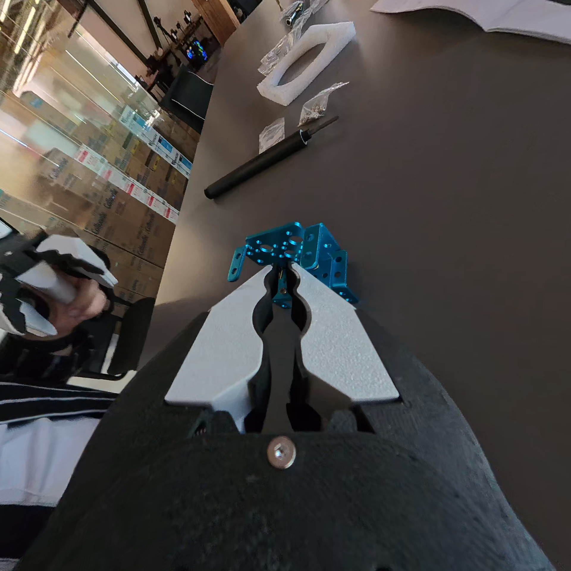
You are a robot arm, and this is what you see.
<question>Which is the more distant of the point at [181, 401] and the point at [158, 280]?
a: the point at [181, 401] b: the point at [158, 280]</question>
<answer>b: the point at [158, 280]</answer>
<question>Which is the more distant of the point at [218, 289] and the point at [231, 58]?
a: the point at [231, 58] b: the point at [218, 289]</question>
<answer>a: the point at [231, 58]</answer>
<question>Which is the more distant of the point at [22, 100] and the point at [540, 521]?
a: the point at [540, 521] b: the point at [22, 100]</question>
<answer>b: the point at [22, 100]</answer>
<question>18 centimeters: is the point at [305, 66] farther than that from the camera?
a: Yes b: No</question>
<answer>a: Yes</answer>
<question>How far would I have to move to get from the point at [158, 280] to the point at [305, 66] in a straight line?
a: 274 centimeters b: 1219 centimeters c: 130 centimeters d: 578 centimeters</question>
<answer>a: 274 centimeters</answer>
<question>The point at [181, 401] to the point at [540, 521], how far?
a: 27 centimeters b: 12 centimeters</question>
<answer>b: 12 centimeters</answer>
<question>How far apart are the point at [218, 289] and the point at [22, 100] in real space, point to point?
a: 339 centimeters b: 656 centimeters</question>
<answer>a: 339 centimeters</answer>
